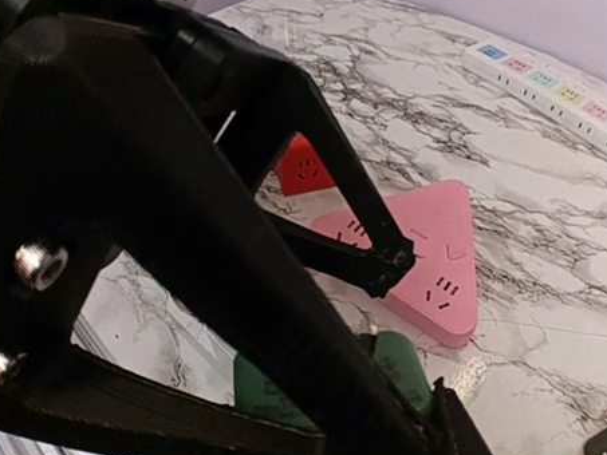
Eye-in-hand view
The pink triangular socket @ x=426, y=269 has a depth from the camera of thirteen inches.
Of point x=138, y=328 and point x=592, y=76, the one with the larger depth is point x=592, y=76.
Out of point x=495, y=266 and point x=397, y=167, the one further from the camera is point x=397, y=167.
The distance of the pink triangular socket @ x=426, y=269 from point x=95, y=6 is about twelve inches.
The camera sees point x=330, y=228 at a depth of fourteen inches.
